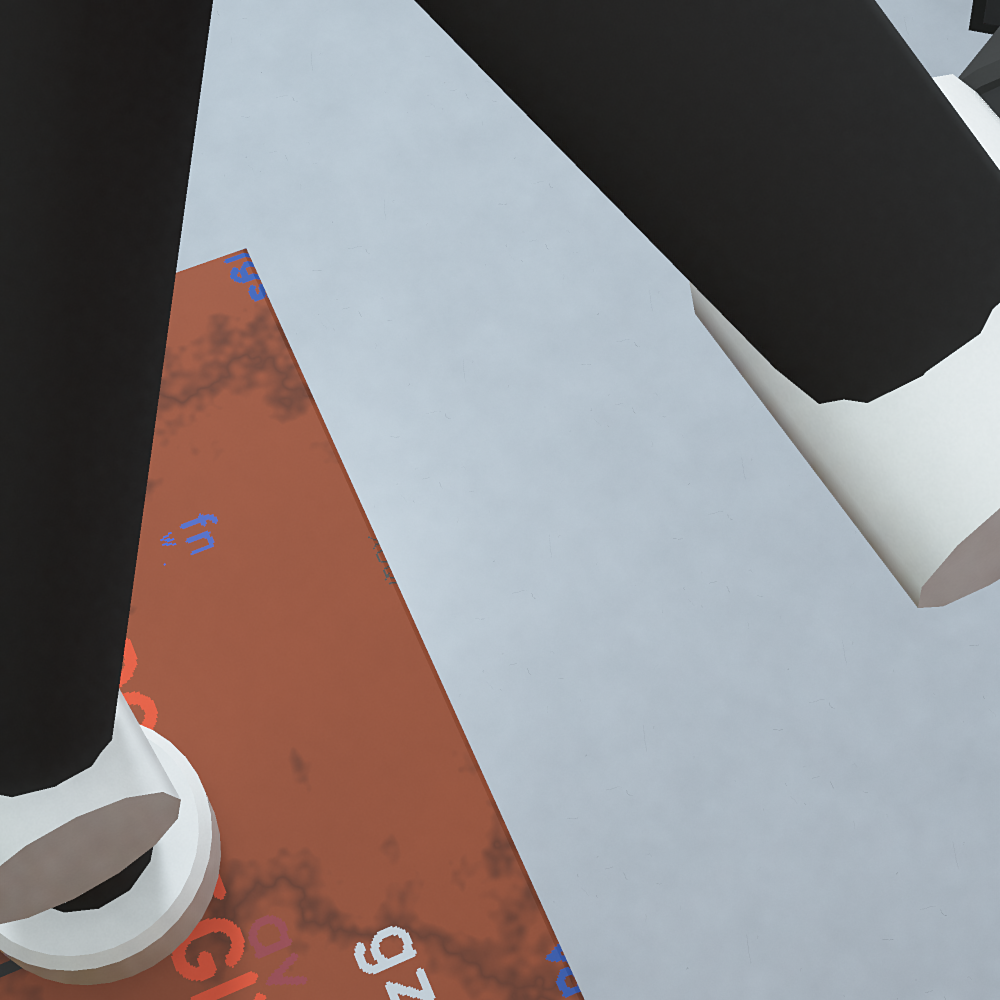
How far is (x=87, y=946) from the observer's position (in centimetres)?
59.8

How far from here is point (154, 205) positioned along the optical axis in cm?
30.3

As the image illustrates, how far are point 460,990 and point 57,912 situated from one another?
0.460 feet

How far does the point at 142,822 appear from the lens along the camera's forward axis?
1.708 feet

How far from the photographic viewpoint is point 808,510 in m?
1.664

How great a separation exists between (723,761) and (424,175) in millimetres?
659

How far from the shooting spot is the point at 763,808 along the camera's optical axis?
1545mm

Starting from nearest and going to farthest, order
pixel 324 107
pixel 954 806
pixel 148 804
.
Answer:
pixel 148 804, pixel 954 806, pixel 324 107

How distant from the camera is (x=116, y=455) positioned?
0.364m

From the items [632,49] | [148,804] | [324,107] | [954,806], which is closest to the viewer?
[632,49]

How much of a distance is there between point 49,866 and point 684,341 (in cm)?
129.0

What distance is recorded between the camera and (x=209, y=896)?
0.632 metres

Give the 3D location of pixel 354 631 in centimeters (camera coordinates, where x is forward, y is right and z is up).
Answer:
(68.4, -5.5, -5.0)

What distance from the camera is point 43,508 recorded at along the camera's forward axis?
0.367m

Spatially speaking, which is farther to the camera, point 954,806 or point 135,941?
point 954,806

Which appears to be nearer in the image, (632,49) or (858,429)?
(632,49)

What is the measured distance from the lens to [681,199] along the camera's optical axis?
275mm

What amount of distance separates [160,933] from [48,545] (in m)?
0.262

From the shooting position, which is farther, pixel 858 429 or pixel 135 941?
pixel 135 941

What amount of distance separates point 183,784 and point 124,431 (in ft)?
0.945

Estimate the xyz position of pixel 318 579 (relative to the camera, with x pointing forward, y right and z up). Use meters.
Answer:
(0.693, -0.069, -0.030)

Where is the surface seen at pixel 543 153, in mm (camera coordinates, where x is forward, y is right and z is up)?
(1823, 44, 349)
